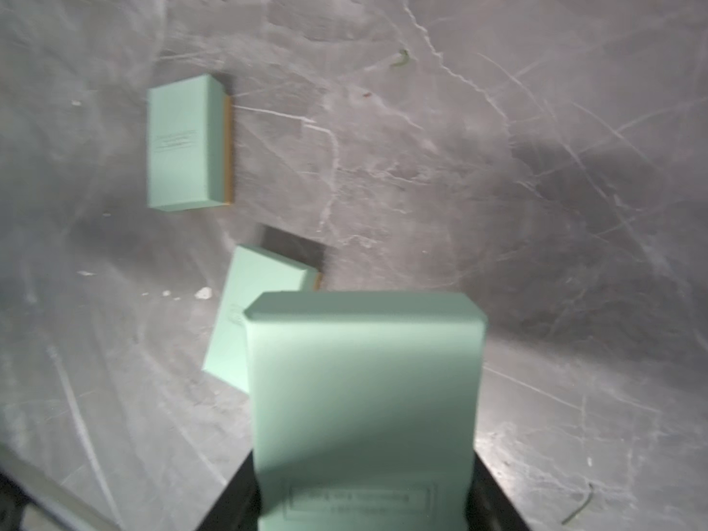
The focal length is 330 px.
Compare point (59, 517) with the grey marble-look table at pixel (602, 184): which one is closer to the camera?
The grey marble-look table at pixel (602, 184).
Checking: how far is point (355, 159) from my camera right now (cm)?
21.3 cm.
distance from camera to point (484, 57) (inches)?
7.6 in.
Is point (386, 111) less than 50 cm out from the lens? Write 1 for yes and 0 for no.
1
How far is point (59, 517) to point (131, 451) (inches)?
4.0 in.
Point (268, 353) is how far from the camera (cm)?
7.1 cm.
